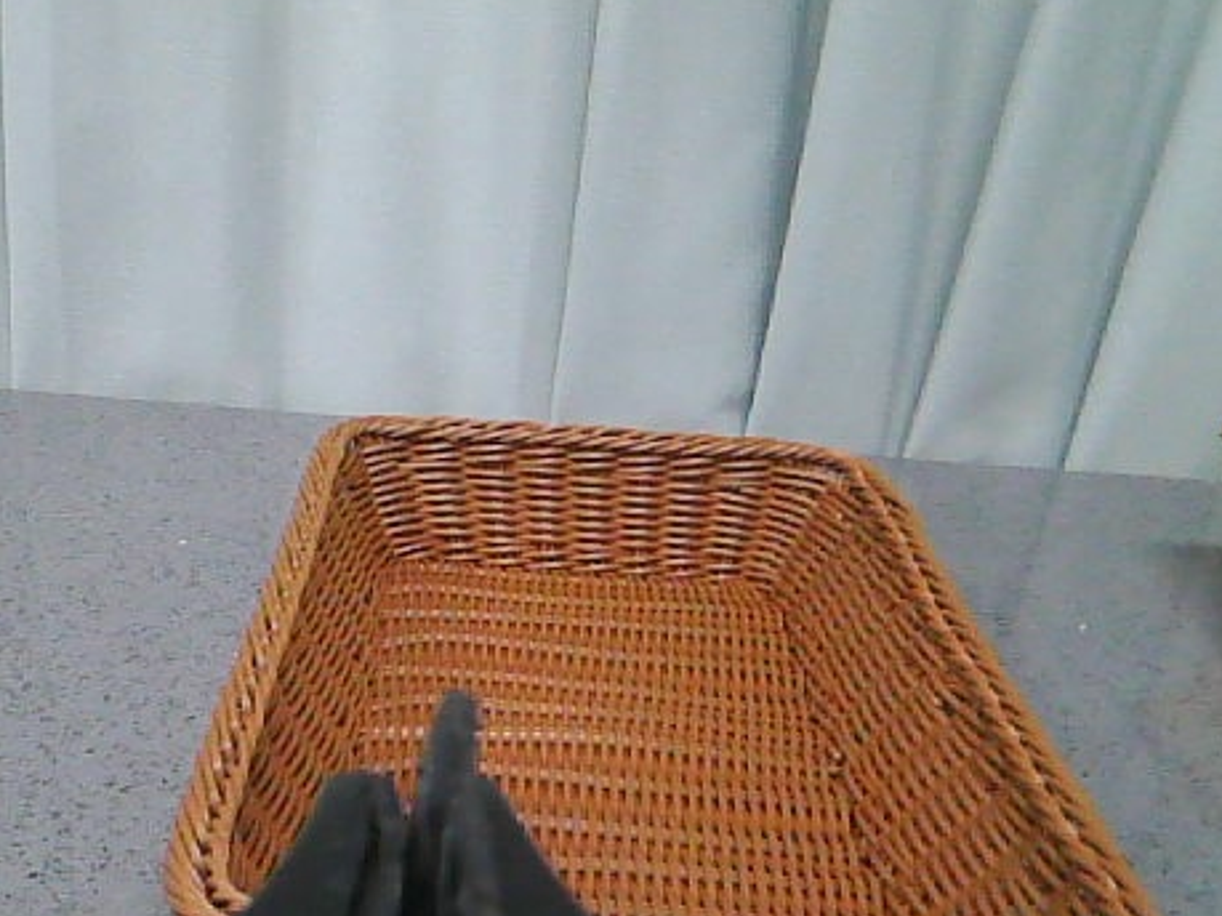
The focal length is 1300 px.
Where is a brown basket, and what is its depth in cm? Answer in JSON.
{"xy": [762, 741], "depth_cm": 47.4}
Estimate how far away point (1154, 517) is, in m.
0.716
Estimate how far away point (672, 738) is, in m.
0.471
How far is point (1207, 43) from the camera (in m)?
0.675
